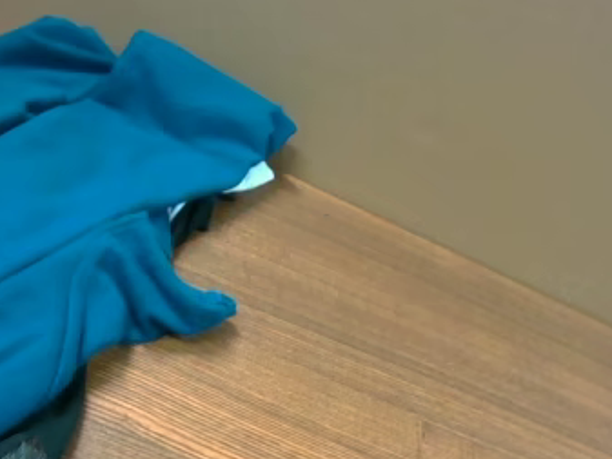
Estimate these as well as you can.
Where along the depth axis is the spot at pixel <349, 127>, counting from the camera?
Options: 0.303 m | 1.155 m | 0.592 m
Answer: 0.592 m
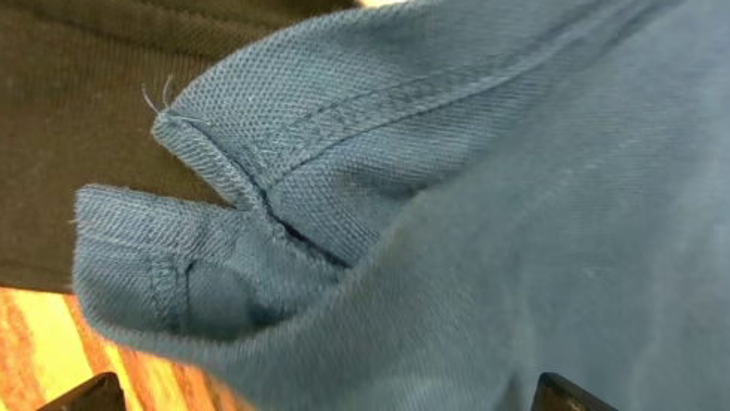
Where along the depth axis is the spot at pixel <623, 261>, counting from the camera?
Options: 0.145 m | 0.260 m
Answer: 0.145 m
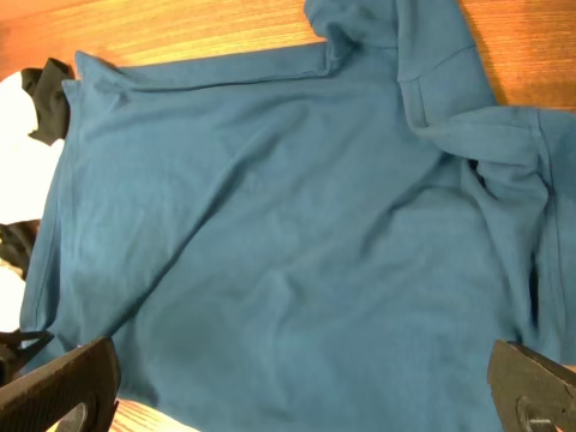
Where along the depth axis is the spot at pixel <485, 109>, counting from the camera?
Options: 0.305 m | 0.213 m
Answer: 0.305 m
